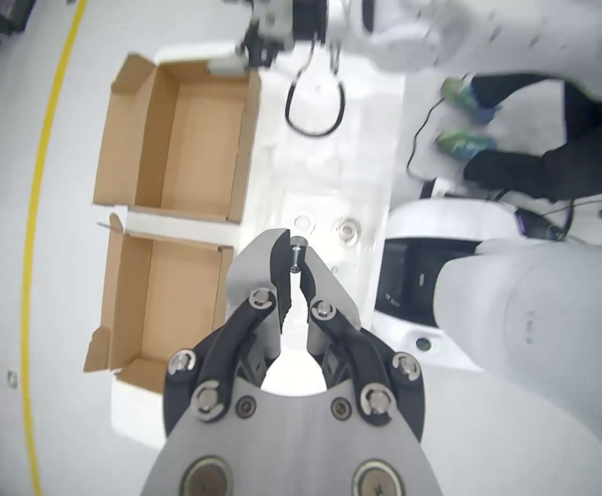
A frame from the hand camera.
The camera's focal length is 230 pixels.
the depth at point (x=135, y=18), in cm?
127.8
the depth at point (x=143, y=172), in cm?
46.2
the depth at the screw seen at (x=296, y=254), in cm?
13.2
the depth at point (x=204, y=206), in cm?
49.9
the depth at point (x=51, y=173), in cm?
132.5
